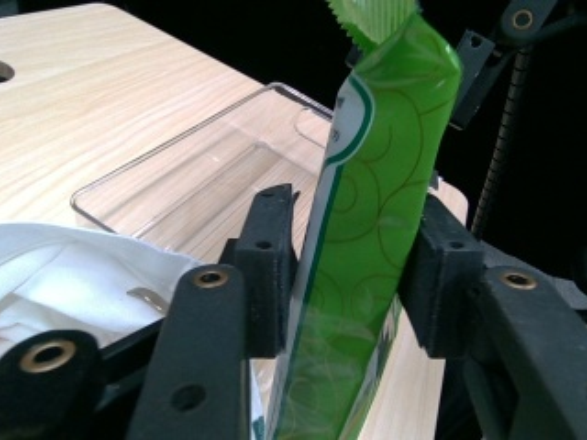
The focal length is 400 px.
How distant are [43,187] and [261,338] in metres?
0.318

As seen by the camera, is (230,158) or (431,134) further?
(230,158)

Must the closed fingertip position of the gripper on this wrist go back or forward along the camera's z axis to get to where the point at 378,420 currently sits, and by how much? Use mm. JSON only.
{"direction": "forward", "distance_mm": 165}

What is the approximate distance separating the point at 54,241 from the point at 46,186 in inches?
6.73

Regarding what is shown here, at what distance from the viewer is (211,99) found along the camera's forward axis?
1.647 ft

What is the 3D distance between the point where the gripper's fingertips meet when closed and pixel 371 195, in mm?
28

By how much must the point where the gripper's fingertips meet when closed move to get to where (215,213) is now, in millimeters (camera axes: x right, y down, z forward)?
(-87, -8, 257)

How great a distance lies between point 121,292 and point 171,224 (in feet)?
0.458

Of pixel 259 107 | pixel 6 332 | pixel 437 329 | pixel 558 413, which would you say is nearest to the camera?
pixel 558 413

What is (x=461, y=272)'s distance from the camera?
76 mm

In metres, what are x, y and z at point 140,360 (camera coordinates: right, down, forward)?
(-0.027, 0.025, 0.073)

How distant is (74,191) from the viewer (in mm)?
337

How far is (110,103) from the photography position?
0.434m

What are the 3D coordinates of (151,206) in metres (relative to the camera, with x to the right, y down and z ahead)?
(-0.122, -0.012, 0.352)

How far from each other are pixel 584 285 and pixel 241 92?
46.8cm

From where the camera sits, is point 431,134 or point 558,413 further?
point 431,134

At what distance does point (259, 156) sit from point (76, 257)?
27.1 centimetres

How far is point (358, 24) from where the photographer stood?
81 mm

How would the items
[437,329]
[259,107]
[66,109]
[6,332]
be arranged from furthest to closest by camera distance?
[259,107], [66,109], [6,332], [437,329]

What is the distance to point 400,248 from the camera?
0.281ft

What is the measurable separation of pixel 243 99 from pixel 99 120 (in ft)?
0.598

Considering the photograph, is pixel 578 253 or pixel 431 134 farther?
pixel 578 253

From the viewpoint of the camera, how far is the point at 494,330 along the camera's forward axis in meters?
0.065

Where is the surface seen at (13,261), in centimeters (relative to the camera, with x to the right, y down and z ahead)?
(-13.1, 1.9, 19.4)

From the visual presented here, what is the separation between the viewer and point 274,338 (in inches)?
3.24

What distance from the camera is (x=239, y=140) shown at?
0.460 m

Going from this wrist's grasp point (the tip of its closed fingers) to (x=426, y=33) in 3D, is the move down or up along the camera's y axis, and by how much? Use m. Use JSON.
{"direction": "up", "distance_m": 0.038}
